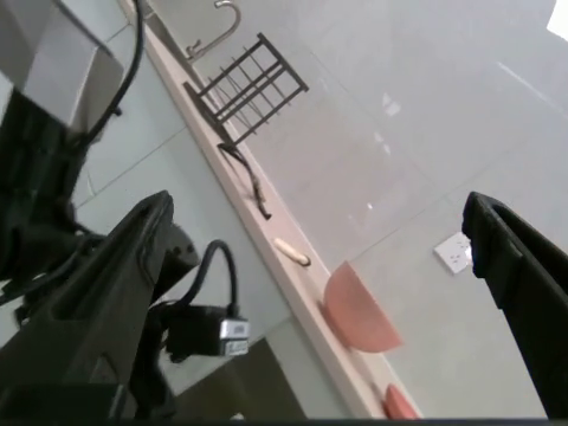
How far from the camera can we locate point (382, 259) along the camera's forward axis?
3.551ft

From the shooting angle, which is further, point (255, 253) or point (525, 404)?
point (525, 404)

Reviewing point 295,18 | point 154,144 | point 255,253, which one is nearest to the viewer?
point 255,253

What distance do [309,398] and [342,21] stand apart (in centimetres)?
143.2

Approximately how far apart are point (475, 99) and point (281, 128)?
646 millimetres

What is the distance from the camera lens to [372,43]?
1.390 metres

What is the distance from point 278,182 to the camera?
51.36 inches

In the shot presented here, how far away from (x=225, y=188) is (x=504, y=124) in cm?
90.3

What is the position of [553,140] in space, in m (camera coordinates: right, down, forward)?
(0.733, -0.198, 1.022)

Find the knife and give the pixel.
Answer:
(295, 251)

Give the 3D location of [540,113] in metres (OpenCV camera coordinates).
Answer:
(0.724, -0.283, 1.063)

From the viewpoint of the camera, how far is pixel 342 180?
1.227 meters

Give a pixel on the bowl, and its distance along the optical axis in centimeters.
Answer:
(361, 314), 50.8 centimeters

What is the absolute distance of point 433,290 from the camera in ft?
3.275

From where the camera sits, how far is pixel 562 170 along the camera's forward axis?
3.231 ft

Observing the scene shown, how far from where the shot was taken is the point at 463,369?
90.7cm

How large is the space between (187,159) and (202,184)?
0.220 ft

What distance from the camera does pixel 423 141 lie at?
1.169m

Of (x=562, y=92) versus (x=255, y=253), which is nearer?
(x=255, y=253)
